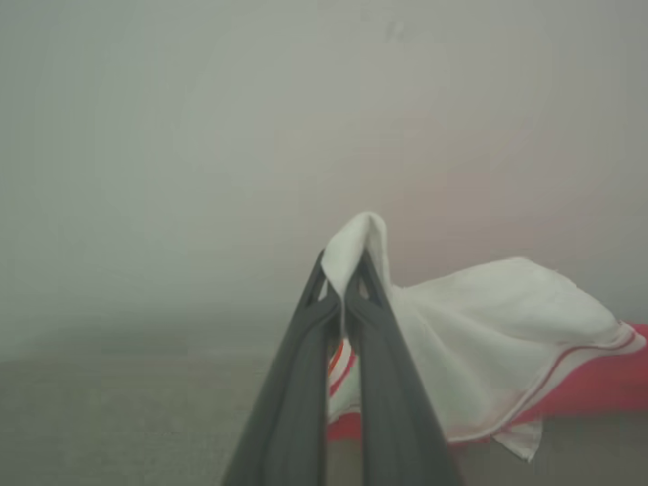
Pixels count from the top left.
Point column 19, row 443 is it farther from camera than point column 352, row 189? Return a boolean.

false

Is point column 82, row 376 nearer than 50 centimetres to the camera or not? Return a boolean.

true

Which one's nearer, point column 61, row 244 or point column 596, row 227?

point column 596, row 227

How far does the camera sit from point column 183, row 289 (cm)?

46.2 centimetres

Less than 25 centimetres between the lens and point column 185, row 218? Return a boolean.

false

